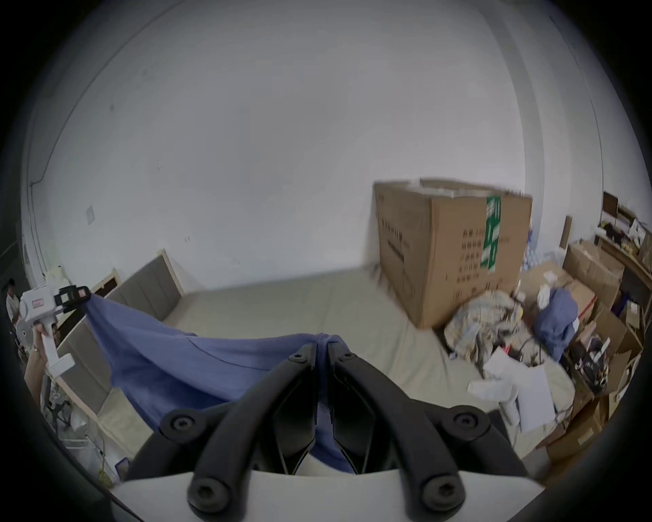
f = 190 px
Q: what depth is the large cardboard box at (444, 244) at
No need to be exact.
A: 511 mm
